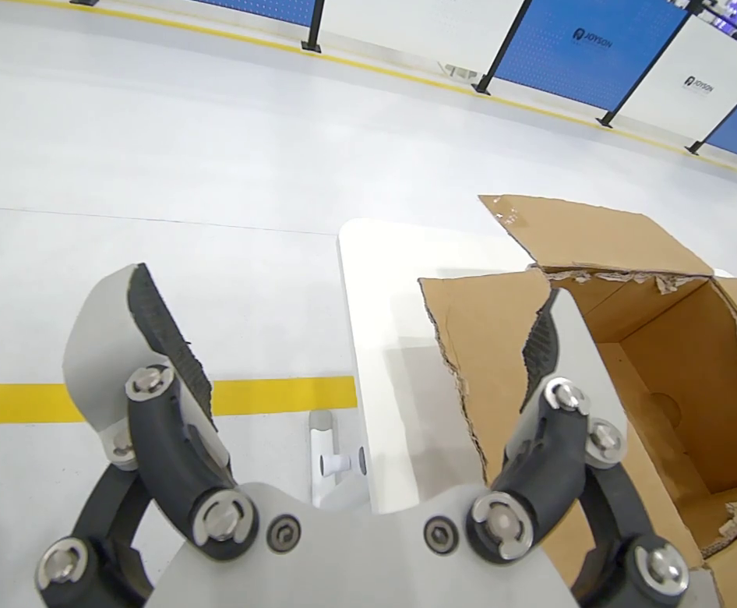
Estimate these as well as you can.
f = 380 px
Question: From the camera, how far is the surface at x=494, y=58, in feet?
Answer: The surface at x=494, y=58 is at a depth of 8.9 ft.

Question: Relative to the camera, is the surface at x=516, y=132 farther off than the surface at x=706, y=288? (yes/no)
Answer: yes

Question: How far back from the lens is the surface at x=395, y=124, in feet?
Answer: In camera coordinates, the surface at x=395, y=124 has a depth of 7.1 ft.

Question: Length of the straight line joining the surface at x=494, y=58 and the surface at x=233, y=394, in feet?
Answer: Measured in 3D, the distance from the surface at x=494, y=58 to the surface at x=233, y=394 is 9.9 ft.

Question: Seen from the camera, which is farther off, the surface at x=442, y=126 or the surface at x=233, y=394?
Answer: Of the surface at x=442, y=126 and the surface at x=233, y=394, the more distant from the viewpoint is the surface at x=442, y=126.

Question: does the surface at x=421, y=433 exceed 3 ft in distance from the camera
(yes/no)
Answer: no

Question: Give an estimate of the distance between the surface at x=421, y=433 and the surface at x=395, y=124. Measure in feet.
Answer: Taking depth into account, the surface at x=421, y=433 and the surface at x=395, y=124 are 7.1 ft apart.

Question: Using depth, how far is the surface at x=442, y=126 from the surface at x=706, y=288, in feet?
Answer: The direct distance between the surface at x=442, y=126 and the surface at x=706, y=288 works out to 7.2 ft.

